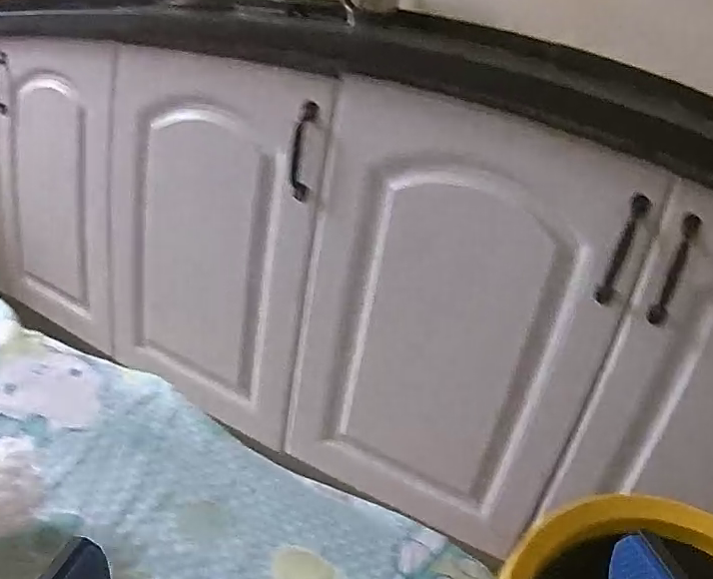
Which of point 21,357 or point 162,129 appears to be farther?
point 162,129

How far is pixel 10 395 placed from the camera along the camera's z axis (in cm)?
30.0

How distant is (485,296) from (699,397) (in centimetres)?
27.7

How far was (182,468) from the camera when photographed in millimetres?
283

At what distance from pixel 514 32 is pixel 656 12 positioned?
28.2 centimetres

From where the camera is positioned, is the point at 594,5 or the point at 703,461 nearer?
the point at 703,461

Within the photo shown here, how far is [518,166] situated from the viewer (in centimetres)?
64.1

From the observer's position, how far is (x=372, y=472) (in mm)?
885

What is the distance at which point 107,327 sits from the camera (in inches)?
43.01

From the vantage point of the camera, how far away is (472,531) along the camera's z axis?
2.726 feet

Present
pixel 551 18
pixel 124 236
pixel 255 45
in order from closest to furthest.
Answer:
pixel 255 45, pixel 124 236, pixel 551 18

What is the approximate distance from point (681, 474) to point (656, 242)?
28.7 centimetres

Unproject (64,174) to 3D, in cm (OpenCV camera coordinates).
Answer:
(-52.2, -22.2, 101.3)

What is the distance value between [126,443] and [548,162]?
50.9 centimetres

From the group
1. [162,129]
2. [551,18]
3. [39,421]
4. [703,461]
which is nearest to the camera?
[39,421]

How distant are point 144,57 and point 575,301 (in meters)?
0.686

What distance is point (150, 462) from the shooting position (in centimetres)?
28.2

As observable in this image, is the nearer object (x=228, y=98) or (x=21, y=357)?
(x=21, y=357)

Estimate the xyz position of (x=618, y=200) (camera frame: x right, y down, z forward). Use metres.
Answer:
(0.271, -0.100, 0.598)

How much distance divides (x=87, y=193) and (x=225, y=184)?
0.324 meters

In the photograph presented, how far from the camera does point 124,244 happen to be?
0.987m

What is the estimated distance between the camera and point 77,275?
108.5 centimetres

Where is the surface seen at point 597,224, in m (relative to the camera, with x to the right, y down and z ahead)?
(0.254, -0.075, 0.618)
